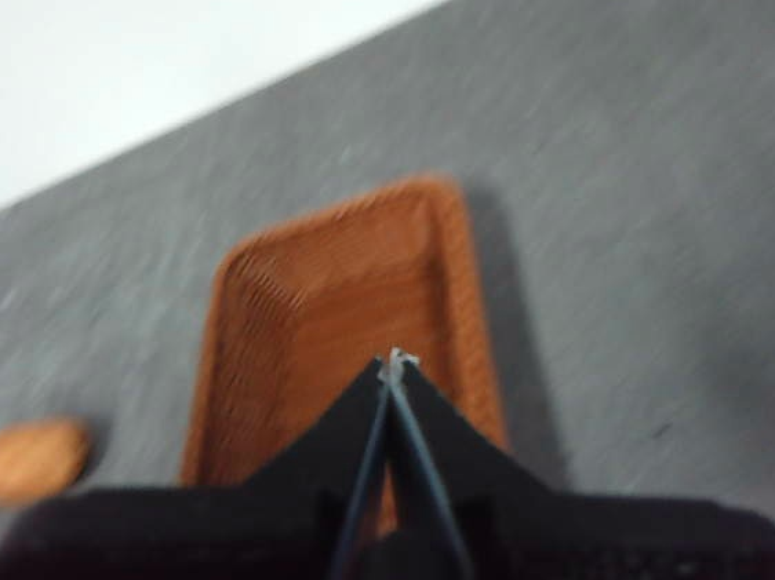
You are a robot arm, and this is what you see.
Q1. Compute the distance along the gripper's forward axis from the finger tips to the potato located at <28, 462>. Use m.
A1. Approximately 0.26 m.

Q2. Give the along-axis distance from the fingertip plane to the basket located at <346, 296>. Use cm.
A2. The basket located at <346, 296>: 31 cm.

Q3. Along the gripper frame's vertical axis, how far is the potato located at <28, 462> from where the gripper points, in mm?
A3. For the arm to point straight at the potato located at <28, 462>, its up/down shift in the tool frame is 238 mm down.

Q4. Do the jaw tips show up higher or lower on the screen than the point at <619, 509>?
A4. In the photo, the jaw tips appear higher than the point at <619, 509>.

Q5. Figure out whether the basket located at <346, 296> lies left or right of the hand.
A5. The answer is left.

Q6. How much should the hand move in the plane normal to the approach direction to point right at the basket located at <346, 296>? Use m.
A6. Move the gripper 0.04 m left and 0.13 m down.

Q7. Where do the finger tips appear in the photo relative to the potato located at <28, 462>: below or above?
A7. The finger tips appear above the potato located at <28, 462> in the photo.

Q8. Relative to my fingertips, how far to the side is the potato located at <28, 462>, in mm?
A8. 270 mm left, approximately.

